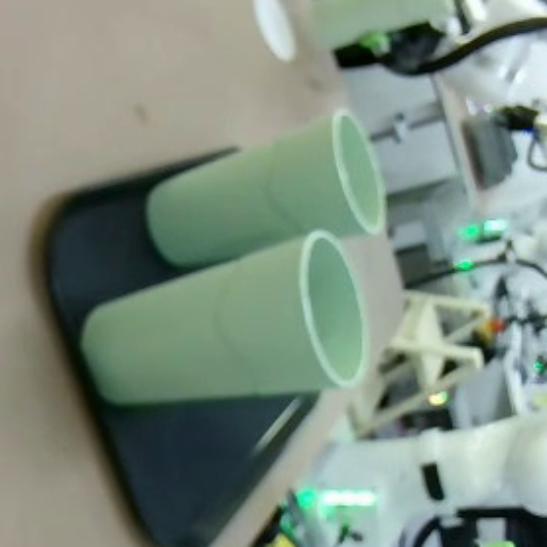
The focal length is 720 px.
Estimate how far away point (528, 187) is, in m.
2.772
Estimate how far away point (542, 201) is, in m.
2.744
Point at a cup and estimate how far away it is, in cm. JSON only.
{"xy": [266, 323], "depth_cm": 36.7}
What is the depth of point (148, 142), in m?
0.556
